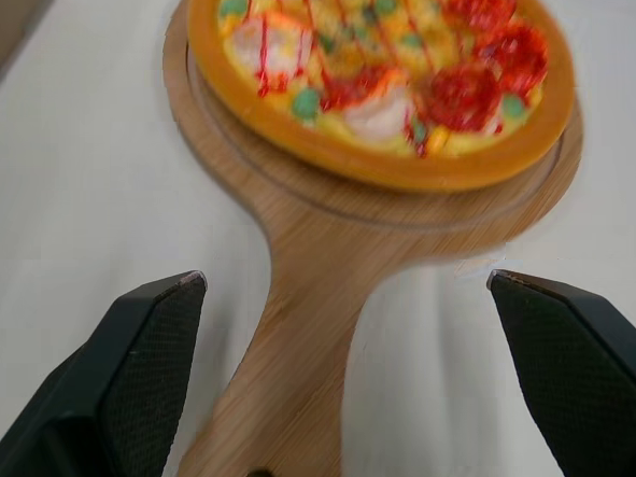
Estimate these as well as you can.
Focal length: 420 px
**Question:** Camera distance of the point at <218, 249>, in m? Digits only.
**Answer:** 0.15

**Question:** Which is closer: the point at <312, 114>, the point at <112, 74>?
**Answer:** point at <312, 114>

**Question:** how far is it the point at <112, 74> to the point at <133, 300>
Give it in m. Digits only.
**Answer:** 0.15

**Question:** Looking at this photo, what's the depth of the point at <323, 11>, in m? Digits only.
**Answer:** 0.18

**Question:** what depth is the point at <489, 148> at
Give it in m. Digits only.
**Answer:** 0.16

